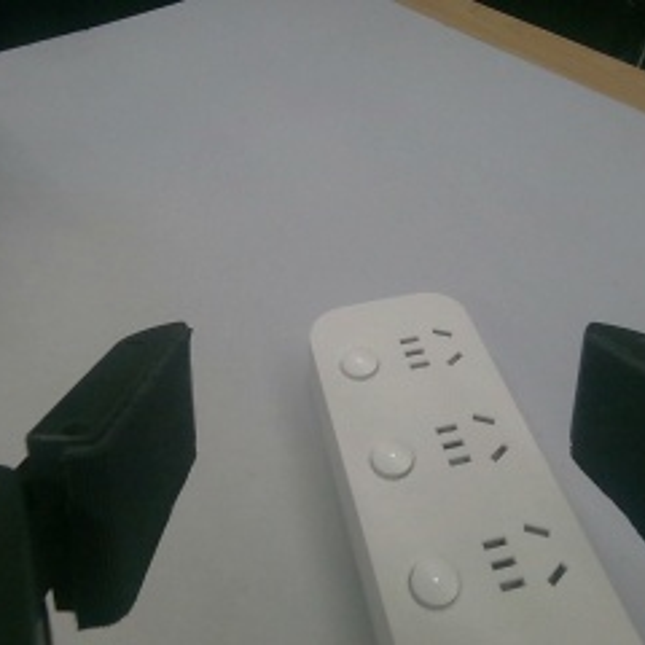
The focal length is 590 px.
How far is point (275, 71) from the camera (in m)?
0.461
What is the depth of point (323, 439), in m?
0.239
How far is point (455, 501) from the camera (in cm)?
19.0
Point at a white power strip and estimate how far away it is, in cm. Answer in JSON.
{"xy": [479, 568], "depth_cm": 17.5}
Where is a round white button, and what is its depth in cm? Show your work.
Position in the image: (436, 584)
Edges: (417, 599), (451, 565)
Size in pixels = √((451 − 417)² + (599 − 565)²) = 48 px
Physical size ≈ 1.4 cm
Distance = focal length × physical size / size in pixels = 590 × 1.4 / 48 = 17.2 cm
